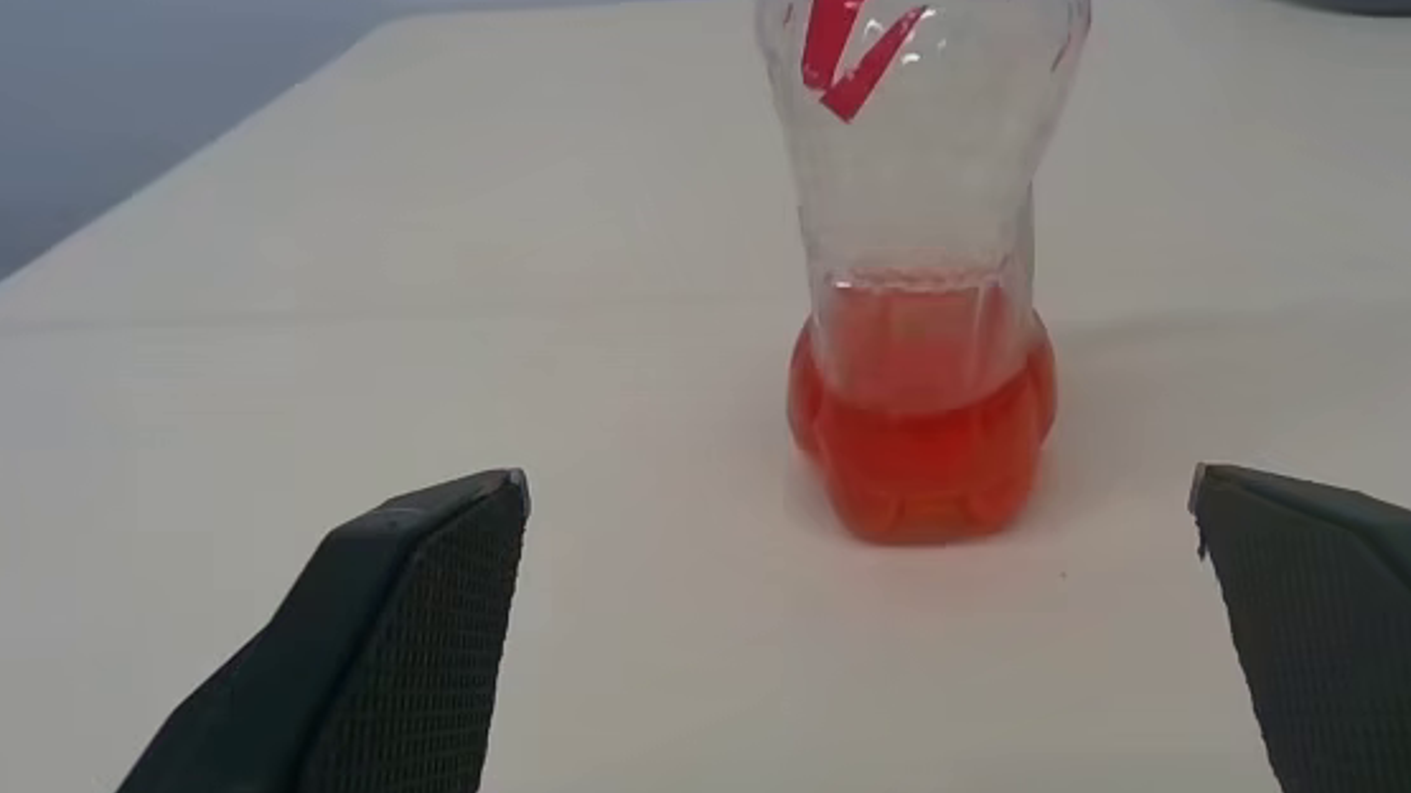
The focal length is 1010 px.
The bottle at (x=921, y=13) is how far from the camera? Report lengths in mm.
159 mm
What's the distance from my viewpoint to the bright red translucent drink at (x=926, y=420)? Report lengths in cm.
20.2 cm
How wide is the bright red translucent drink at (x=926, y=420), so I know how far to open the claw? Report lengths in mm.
57 mm
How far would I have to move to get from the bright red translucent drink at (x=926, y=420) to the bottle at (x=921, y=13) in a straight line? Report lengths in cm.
7.8 cm
